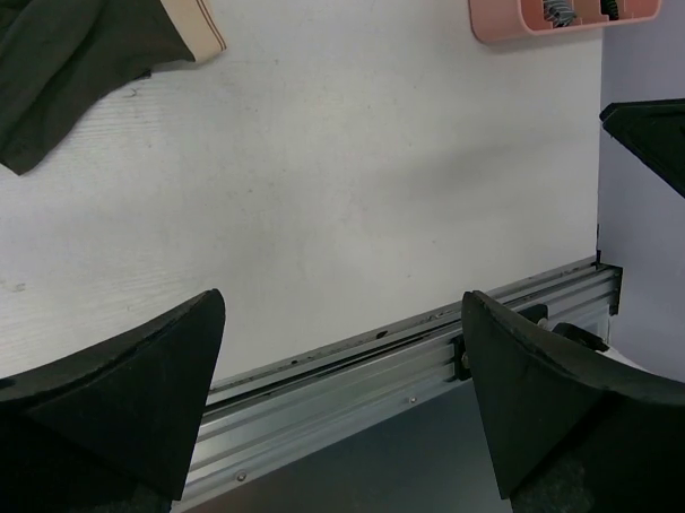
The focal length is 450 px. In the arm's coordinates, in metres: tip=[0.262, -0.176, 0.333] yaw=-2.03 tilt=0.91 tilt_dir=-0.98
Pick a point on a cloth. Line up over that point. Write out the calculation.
Cloth: at (81, 32)
Where the gripper would land: (175, 222)
Error right in the picture ≈ -0.067 m
Error up in the picture ≈ 0.150 m
Picture right, in the arm's axes = (cos(yaw), sin(yaw)) = (cos(-2.03), sin(-2.03)) = (-0.443, -0.896)
Picture up, in the arm's axes = (-sin(yaw), cos(yaw)) = (0.896, -0.443)
Move = error right × picture right + error up × picture up = -0.067 × (-0.443, -0.896) + 0.150 × (0.896, -0.443) = (0.164, -0.006) m
Goal = tip + move = (0.262, -0.176) + (0.164, -0.006) = (0.426, -0.182) m
Distance to move = √(0.164² + (-0.006)²) = 0.164 m
Lined up before the move (within 0.02 m)? 0.164 ≥ 0.02, so no
